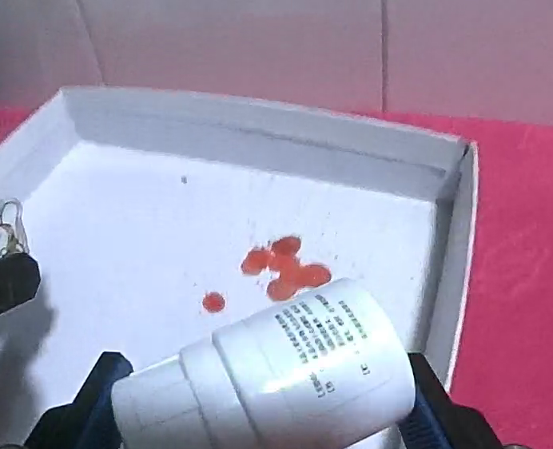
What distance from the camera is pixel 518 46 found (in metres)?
0.26

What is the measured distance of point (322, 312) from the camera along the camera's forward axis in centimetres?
9.8

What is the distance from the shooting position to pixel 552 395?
168mm

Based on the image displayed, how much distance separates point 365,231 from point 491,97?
0.13 m

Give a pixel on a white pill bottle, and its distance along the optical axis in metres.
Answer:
[268, 403], 0.088 metres

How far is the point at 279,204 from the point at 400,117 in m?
0.11

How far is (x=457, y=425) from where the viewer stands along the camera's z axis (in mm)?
85

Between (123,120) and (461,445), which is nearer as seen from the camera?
(461,445)

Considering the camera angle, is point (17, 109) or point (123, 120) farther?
point (17, 109)

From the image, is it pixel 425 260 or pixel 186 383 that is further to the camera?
pixel 425 260

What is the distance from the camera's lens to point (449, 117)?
30.2 centimetres

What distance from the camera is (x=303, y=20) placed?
27.8 centimetres

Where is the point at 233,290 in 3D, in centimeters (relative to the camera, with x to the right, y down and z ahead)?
(-1.9, 3.0, 22.2)

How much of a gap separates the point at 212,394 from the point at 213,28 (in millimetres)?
258

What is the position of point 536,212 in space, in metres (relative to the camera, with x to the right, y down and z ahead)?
(0.138, -0.006, 0.236)

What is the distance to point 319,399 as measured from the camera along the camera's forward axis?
8.9 cm

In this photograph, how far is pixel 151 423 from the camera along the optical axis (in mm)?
88

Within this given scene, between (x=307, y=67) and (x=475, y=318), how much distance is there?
7.29 inches
